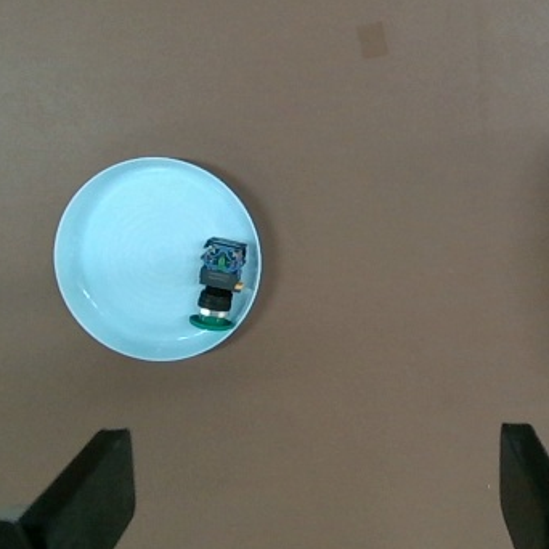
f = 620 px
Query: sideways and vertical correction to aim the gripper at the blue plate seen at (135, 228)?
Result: left by 194 mm, then up by 4 mm
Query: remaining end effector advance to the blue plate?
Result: approximately 401 mm
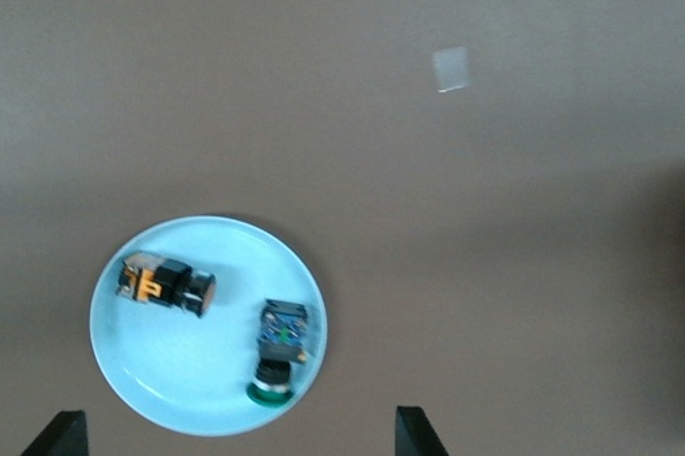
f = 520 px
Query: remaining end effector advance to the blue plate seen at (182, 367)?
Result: approximately 261 mm
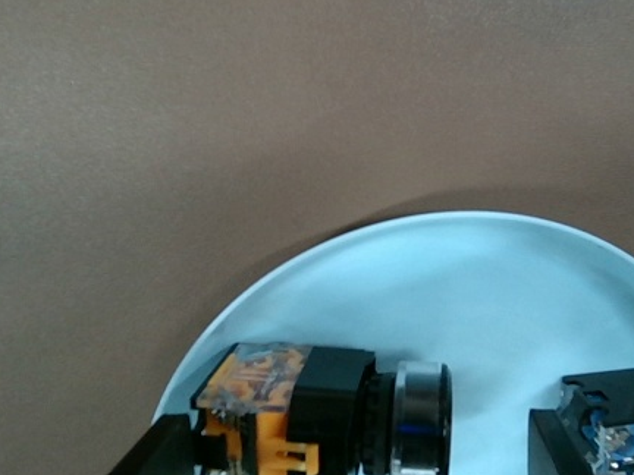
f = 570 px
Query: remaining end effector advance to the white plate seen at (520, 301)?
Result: approximately 17 mm
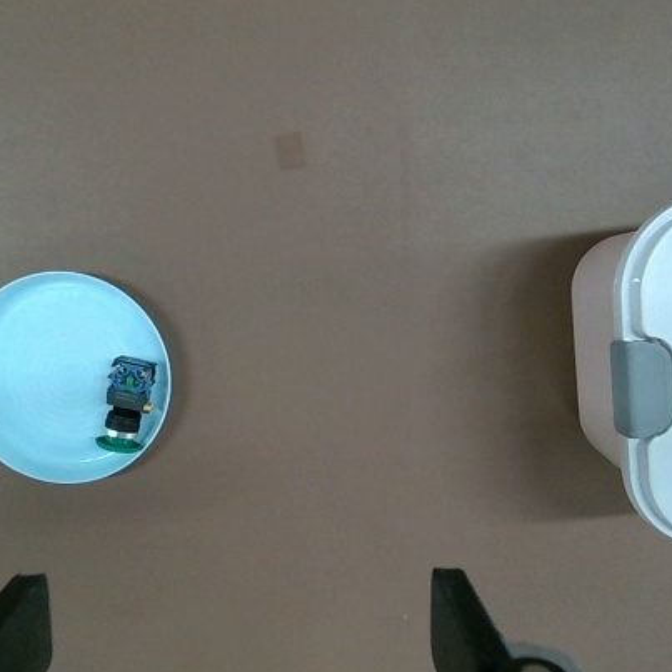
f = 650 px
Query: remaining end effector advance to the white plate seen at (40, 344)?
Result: approximately 401 mm
